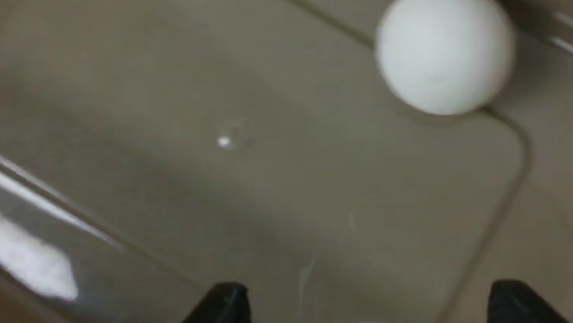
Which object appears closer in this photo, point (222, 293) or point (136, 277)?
point (222, 293)

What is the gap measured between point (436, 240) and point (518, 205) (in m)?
0.028

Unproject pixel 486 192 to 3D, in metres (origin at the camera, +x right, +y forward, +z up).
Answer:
(0.064, 0.220, -0.010)

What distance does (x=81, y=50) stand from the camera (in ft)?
0.786

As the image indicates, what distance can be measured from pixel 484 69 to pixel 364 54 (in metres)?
0.047

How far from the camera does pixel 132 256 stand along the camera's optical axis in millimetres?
231

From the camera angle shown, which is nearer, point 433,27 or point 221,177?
point 433,27

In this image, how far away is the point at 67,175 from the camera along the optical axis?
235 millimetres

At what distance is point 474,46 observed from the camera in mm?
189

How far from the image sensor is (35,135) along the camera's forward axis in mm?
238

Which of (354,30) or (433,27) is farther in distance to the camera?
(354,30)

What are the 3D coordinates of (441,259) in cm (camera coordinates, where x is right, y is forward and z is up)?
(4.9, 22.0, -3.1)

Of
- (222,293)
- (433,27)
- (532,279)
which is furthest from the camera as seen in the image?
(532,279)

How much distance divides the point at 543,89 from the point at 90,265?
156mm

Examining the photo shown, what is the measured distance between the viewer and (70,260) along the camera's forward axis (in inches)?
9.19

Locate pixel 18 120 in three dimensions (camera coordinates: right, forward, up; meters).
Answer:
(-0.087, 0.239, 0.013)

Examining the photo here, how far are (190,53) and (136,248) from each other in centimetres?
6.6

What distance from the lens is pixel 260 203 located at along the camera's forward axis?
0.749ft

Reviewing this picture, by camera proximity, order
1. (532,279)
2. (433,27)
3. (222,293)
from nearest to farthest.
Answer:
1. (222,293)
2. (433,27)
3. (532,279)

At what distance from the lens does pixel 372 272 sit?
22.3 centimetres

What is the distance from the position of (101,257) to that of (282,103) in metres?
0.076

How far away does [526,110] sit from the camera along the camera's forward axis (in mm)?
221

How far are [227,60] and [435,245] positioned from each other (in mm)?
90
